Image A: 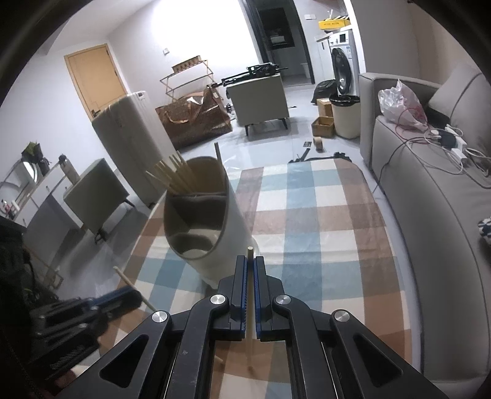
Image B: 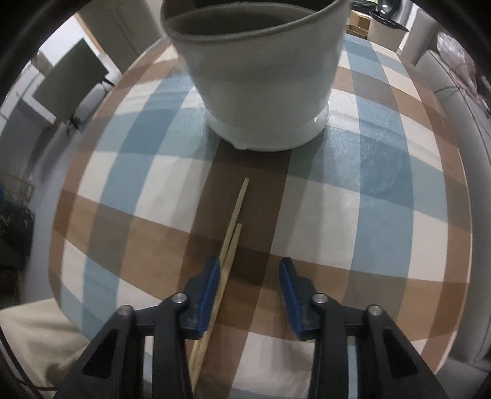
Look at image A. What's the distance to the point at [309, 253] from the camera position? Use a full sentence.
The z-distance from the camera to the point at [309, 253] is 30.1 cm.
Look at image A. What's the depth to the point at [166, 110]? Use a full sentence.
Relative to the camera, the point at [166, 110] sits at a depth of 153.6 cm.
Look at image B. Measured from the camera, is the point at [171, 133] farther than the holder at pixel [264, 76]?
Yes
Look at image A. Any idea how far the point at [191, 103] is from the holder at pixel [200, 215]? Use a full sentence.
In the real scene, the point at [191, 103] and the holder at pixel [200, 215] are separated by 171.3 cm, point to point.
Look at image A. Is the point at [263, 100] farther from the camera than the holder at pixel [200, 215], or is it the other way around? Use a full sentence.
From the camera's viewpoint, the farther of the point at [263, 100] and the holder at pixel [200, 215] is the point at [263, 100].
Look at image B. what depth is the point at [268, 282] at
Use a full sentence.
The point at [268, 282] has a depth from the camera of 13.0 cm.
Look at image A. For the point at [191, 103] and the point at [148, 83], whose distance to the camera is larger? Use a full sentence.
From the camera's viewpoint, the farther of the point at [191, 103] and the point at [148, 83] is the point at [148, 83].
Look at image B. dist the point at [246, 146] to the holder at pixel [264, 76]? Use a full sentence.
A straight line from the point at [246, 146] to the holder at pixel [264, 76] would be 6.5 cm long.
